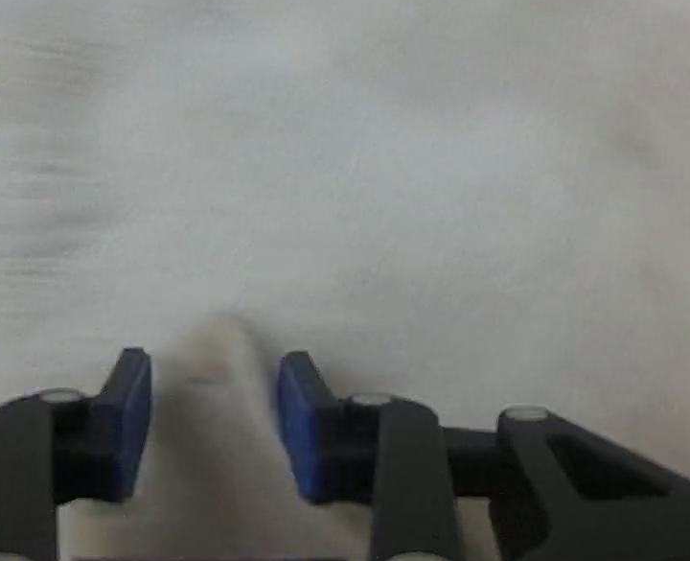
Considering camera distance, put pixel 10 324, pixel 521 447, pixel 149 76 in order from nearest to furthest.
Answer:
pixel 521 447 < pixel 10 324 < pixel 149 76

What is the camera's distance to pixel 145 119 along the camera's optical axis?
0.607 feet

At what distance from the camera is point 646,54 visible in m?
0.181

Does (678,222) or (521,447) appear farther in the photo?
(678,222)

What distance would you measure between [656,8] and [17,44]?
19.3 centimetres

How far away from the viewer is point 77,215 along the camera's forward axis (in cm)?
17.2

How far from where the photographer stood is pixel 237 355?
14.9cm

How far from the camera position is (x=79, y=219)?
0.171m

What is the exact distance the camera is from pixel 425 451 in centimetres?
8.6

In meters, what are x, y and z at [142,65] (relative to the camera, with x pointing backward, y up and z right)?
(-0.193, 0.062, -0.058)

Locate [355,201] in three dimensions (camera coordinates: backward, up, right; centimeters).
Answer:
(-17.8, 2.0, 0.3)

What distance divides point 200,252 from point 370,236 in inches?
1.63

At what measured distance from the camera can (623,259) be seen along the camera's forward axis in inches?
6.71

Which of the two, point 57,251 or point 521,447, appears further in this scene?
point 57,251

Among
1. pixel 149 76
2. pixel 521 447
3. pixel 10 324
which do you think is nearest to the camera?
pixel 521 447

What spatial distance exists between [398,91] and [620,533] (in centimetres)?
14.8

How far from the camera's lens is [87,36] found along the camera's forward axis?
197mm

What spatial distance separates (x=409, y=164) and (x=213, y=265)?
57 millimetres

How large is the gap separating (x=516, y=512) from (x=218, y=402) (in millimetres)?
74

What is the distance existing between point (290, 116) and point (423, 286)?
0.192 ft

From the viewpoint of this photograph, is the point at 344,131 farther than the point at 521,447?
Yes

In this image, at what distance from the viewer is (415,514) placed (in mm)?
71

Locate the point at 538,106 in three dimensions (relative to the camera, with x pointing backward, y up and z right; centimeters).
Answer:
(-19.1, 4.7, 5.5)
